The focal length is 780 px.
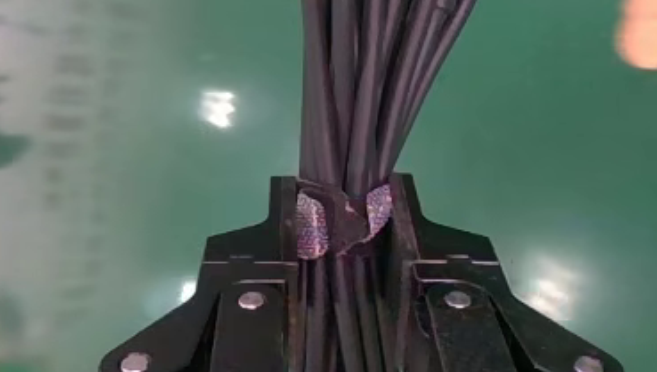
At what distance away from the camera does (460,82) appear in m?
0.63

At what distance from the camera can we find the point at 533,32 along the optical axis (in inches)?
22.59

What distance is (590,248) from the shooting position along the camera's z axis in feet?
1.75

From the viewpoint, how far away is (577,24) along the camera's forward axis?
54.5 cm

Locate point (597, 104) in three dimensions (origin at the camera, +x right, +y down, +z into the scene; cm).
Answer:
(18.2, -5.6, 53.4)

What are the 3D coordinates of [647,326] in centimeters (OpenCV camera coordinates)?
(20.3, 9.0, 50.2)

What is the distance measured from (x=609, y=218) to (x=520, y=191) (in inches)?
2.87

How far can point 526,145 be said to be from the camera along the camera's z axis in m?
0.58

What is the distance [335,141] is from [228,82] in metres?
0.79

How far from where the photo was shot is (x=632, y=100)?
0.51m

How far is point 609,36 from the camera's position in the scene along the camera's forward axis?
52.4cm

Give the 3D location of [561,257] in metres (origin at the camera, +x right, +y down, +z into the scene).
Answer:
(0.163, 0.050, 0.550)

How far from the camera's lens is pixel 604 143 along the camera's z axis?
1.735ft

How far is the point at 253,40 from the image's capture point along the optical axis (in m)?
0.88
